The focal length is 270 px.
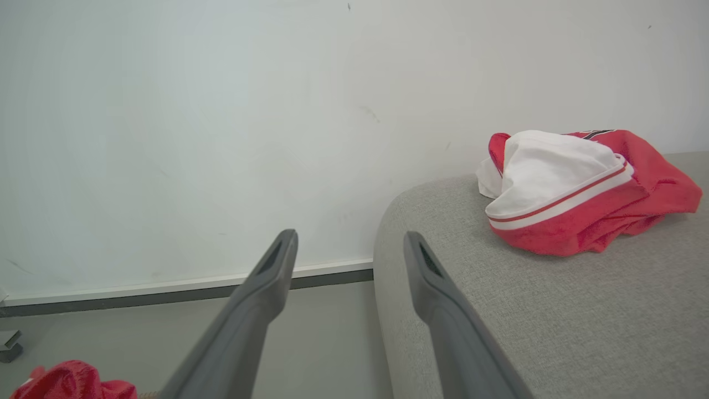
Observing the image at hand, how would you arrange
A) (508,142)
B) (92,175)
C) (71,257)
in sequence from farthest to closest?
(71,257)
(92,175)
(508,142)

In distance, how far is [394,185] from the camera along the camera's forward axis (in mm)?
589

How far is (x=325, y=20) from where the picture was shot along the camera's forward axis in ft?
1.390

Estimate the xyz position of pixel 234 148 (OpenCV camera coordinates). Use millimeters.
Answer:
(-231, -142, 520)

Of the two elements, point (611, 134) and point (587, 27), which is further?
point (587, 27)

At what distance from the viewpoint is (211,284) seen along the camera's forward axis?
2.253ft

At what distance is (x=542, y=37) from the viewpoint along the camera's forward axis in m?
0.453

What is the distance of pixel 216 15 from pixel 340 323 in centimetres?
63.3

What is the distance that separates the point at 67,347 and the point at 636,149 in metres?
1.121

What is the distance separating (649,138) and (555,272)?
639 millimetres

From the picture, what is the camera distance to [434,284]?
3.06 inches

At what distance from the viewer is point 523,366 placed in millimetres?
185

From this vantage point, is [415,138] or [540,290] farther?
[415,138]

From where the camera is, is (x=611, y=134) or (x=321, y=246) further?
(x=321, y=246)

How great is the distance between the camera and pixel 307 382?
20.58 inches

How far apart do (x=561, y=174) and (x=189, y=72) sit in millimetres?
552

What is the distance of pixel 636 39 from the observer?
457 mm

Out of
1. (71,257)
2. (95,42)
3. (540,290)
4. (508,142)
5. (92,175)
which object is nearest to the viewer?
(540,290)

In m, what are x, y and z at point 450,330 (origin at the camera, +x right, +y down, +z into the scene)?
(0.024, 0.027, 0.067)

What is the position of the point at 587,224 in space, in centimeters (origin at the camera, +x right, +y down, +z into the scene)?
(20.3, 0.2, 22.4)

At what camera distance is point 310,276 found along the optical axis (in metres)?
0.707

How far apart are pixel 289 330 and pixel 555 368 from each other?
55.5 cm

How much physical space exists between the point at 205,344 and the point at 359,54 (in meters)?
0.503
